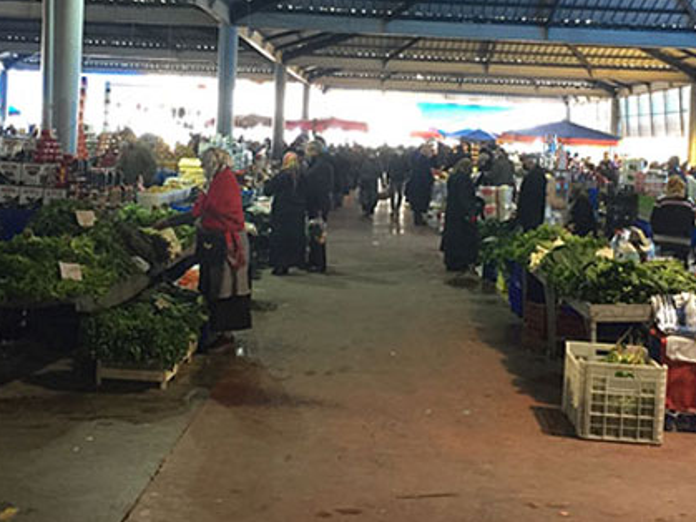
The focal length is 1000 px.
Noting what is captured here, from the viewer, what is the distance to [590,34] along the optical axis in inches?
974

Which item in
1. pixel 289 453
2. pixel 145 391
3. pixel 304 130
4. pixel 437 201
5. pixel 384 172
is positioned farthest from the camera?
pixel 304 130

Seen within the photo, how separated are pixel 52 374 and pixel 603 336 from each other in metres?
4.49

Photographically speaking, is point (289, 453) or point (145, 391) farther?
point (145, 391)

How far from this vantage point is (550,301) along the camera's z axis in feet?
30.3

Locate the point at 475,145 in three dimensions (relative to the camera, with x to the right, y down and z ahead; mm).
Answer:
(3386, -3062, 26757)

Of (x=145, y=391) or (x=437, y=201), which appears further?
(x=437, y=201)

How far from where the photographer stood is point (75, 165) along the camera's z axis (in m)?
9.74

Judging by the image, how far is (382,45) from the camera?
3191cm

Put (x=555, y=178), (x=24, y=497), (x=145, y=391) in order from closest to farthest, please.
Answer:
(x=24, y=497)
(x=145, y=391)
(x=555, y=178)

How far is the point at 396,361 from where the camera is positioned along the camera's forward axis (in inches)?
346

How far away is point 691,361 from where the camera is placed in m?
6.94

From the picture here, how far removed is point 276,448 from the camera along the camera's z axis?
20.1 ft

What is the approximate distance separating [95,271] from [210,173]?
179 cm

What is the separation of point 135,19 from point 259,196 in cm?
857

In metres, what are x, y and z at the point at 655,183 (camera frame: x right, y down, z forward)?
(4.99, -1.25, 16.50)

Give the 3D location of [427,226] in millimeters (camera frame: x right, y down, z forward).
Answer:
(1785, -764, 22599)

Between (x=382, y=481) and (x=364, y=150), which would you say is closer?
(x=382, y=481)

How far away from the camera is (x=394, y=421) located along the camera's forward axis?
6.88 meters

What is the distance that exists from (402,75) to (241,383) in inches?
1333

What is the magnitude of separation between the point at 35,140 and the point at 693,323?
6.66 metres

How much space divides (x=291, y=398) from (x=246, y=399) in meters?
0.34

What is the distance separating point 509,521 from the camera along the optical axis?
5056 mm
